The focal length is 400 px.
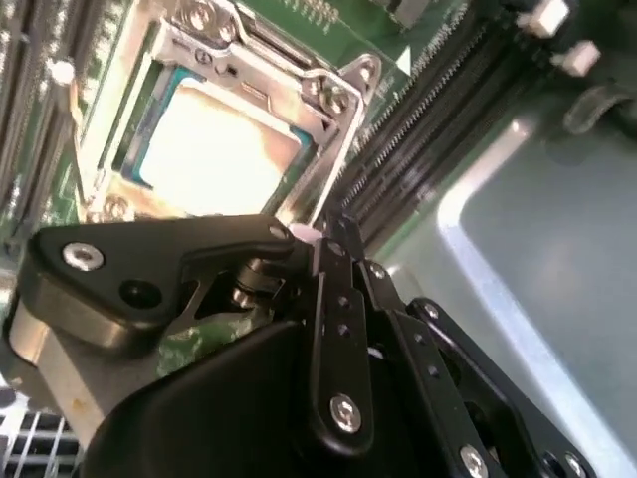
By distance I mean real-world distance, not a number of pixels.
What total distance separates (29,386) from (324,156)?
0.105 m

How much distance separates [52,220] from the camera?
0.456 feet

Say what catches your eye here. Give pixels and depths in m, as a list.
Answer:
- cpu cover (333, 129): 0.132 m

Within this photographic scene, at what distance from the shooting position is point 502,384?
96 mm

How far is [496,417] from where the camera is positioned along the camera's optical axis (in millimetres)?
90

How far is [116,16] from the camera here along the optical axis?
10.3 centimetres

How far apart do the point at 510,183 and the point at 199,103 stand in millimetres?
115

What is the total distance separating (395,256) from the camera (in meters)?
0.181

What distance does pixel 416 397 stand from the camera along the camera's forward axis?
7.5cm

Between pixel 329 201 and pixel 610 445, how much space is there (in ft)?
0.362

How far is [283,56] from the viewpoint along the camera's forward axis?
0.114 metres

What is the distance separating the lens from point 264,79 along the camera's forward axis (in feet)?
0.380

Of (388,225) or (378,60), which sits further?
(388,225)

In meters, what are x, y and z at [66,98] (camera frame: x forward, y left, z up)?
(0.112, 0.073, 0.040)

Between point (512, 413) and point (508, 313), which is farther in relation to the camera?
point (508, 313)

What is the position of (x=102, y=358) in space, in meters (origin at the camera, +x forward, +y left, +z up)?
(0.064, 0.035, -0.020)

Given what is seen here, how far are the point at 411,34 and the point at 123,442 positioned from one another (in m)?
0.125

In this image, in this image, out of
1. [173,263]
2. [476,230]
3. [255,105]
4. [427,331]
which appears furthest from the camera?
[476,230]
